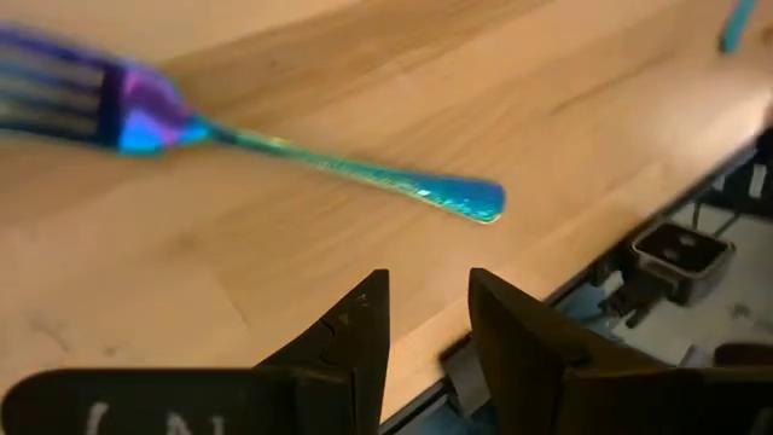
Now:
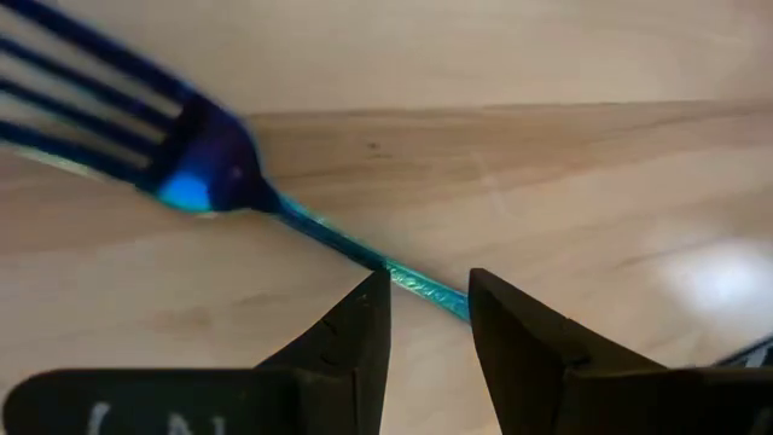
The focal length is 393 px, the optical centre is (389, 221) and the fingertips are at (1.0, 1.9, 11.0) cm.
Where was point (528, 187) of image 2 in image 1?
[432, 64]
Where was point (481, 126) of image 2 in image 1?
[364, 20]
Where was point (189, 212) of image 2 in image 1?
[145, 156]
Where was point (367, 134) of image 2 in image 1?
[267, 54]
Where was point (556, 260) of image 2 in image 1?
[487, 124]
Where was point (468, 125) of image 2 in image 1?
[351, 22]
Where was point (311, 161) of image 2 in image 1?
[226, 90]
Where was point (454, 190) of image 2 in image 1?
[361, 82]
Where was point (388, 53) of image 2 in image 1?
out of view
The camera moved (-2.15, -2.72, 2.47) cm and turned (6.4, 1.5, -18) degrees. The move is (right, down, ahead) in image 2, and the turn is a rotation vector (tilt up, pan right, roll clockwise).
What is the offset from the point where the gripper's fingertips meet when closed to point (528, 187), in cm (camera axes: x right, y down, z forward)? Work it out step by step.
In image 1: (432, 64)
Lens distortion: small
Without the rotation = (432, 64) rotated by (-6.4, -1.5, 18) degrees = (458, 131)
Disparity in x = 458 − 528 = -70 px
Pixels from centre = 458 − 389 = 69 px
Depth = (focal length × move right − pixels from centre × move ahead) / disparity = (393 × (-2.15) − 69 × 2.47) / (-70) = (-844.95 − 170.43) / (-70) = -1015.38 / (-70) = 14.5 cm
Right of the camera = (x − centre x) × depth / focal length = (528 − 389) × 14.5 / 393 = 5.1 cm
Down from the camera = (y − centre y) × depth / focal length = (187 − 221) × 14.5 / 393 = -1.3 cm
From the fingertips = (right, down, depth) − fingertips = (5.1, -1.3, 14.5) − (1.0, 1.9, 11.0) = (4.1, -3.2, 3.5) cm
Would closing now pinch that exact spot? no
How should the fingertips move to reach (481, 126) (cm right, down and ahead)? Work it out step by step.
In image 1: (364, 20)
Lens distortion: small
Without the rotation = (364, 20) rotated by (-6.4, -1.5, 18) degrees = (409, 72)
Disparity in x = 409 − 481 = -72 px
Pixels from centre = 409 − 389 = 20 px
Depth = (focal length × move right − pixels from centre × move ahead) / disparity = (393 × (-2.15) − 20 × 2.47) / (-72) = (-844.95 − 49.4) / (-72) = -894.35 / (-72) = 12.4 cm
Right of the camera = (x − centre x) × depth / focal length = (481 − 389) × 12.4 / 393 = 2.9 cm
Down from the camera = (y − centre y) × depth / focal length = (126 − 221) × 12.4 / 393 = -3.0 cm
From the fingertips = (right, down, depth) − fingertips = (2.9, -3.0, 12.4) − (1.0, 1.9, 11.0) = (1.9, -4.9, 1.4) cm
Would closing now pinch that exact spot? no
